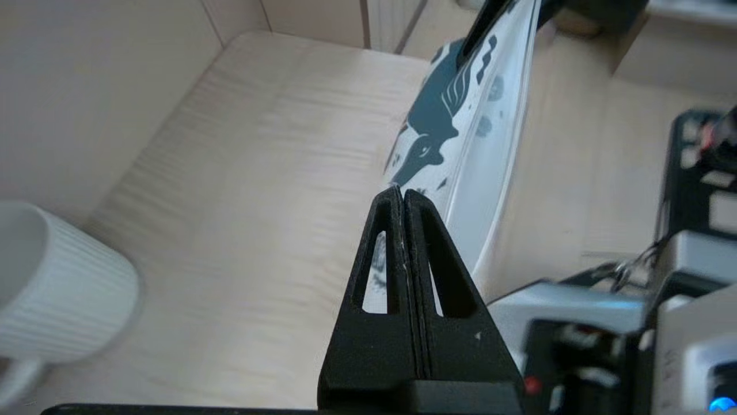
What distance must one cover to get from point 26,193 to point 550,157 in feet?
4.11

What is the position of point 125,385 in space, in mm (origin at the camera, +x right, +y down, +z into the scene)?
(-178, 127, 268)

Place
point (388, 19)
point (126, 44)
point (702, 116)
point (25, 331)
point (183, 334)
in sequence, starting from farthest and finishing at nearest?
1. point (388, 19)
2. point (702, 116)
3. point (126, 44)
4. point (183, 334)
5. point (25, 331)

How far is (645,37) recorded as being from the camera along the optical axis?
3.852ft

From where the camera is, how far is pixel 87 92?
31.7 centimetres

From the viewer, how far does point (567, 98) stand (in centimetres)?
130.0

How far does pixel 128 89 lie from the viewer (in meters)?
0.35

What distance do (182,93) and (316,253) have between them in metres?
0.25

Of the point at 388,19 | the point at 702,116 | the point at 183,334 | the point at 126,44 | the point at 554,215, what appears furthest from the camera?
the point at 388,19

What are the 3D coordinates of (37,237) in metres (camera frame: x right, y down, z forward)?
(-0.234, 0.018, 0.258)

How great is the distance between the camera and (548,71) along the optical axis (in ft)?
4.46

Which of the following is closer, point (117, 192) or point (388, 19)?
point (117, 192)

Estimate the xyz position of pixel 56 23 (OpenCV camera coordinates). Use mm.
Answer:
(-242, -145, 284)

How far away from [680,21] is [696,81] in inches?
9.98

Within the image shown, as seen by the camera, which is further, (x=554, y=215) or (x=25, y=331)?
(x=554, y=215)

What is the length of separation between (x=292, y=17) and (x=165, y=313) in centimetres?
34.7

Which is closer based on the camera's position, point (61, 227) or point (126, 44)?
point (61, 227)

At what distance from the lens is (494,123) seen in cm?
17.7

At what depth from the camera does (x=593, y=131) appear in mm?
1238

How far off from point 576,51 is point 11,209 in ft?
5.42

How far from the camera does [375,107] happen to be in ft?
1.28

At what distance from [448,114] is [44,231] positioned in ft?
0.91

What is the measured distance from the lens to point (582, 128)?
1242 mm
